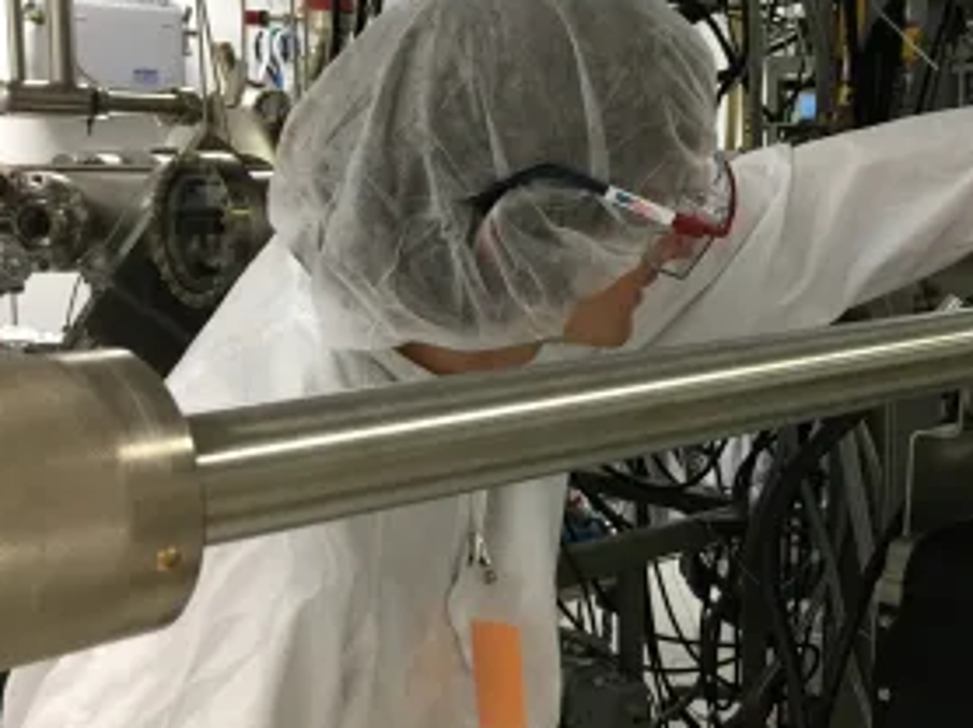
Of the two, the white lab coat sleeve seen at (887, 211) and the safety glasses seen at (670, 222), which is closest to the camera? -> safety glasses
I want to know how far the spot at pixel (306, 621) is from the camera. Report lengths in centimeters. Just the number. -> 121.7
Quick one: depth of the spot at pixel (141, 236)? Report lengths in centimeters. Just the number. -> 166.0
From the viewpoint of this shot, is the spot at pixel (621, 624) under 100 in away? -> yes
